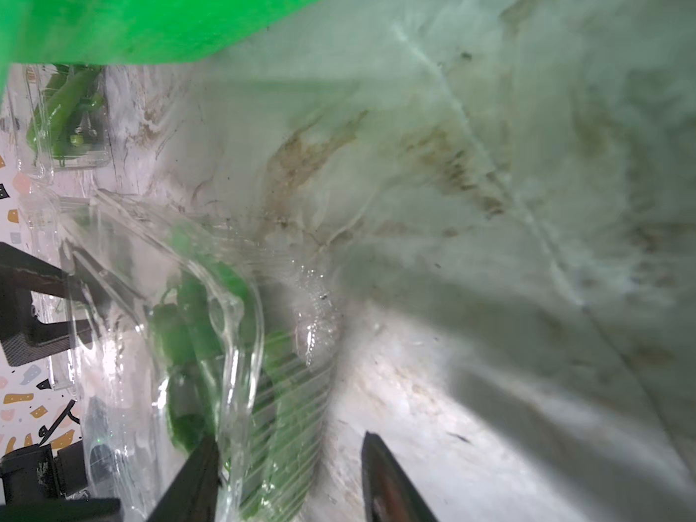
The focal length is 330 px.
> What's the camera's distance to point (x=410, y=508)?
~7.0 centimetres
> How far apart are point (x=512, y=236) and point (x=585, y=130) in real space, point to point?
~2.5 centimetres
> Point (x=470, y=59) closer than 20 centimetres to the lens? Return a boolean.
true
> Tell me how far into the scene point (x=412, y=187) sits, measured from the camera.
~10.7 centimetres
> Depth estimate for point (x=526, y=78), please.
~8.7 centimetres
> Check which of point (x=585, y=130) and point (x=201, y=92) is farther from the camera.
point (x=201, y=92)
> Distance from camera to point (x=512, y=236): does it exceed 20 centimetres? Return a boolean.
false
